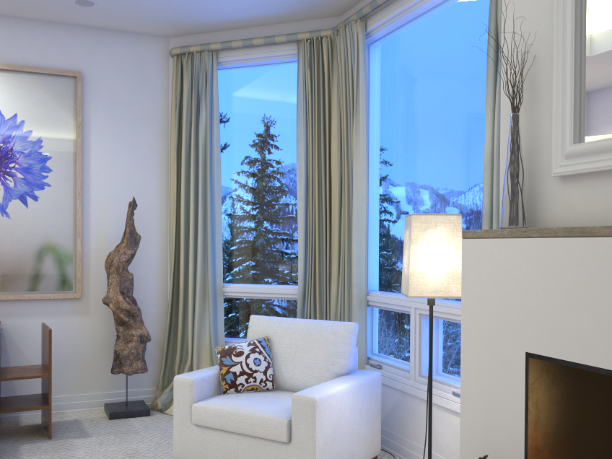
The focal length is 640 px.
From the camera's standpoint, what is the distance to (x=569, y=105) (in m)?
1.79

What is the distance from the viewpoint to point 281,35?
13.3ft

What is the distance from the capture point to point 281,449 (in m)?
2.71

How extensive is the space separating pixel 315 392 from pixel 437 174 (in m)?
1.24

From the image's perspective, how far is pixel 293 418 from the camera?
2.68 metres

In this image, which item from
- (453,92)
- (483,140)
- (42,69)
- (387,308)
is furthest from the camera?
(42,69)

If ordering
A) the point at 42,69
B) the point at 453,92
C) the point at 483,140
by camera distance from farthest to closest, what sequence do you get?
1. the point at 42,69
2. the point at 453,92
3. the point at 483,140

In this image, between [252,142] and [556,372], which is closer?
[556,372]

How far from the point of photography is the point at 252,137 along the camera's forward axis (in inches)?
168

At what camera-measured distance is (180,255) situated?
424cm

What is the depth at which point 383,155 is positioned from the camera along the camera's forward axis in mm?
3655

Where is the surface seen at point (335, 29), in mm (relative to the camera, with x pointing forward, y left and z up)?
(3878, -173, 1196)

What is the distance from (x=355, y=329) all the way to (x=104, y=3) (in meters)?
2.41

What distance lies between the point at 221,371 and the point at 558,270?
1875 millimetres

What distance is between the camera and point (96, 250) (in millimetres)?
4166

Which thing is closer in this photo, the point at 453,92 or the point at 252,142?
the point at 453,92

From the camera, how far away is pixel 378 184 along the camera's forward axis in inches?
146

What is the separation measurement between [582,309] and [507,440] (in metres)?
0.49

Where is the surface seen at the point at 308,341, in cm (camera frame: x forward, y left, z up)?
(315, -1, -56)

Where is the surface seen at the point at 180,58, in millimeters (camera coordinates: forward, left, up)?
(4303, 839, 1146)

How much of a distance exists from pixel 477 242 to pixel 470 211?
949mm

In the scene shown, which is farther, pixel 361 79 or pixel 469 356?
pixel 361 79

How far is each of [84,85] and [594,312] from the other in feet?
11.6
